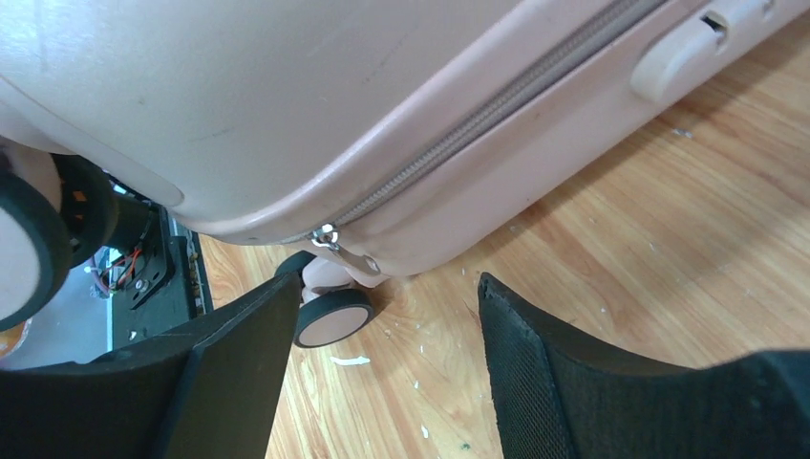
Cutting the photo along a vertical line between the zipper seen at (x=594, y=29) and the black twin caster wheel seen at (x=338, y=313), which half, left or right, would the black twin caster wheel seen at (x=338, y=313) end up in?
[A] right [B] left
[B]
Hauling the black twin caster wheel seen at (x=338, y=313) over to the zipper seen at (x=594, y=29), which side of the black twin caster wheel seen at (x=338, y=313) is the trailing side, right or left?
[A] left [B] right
[A]
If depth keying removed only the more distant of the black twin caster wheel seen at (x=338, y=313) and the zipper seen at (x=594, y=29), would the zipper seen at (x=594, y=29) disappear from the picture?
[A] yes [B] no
[B]
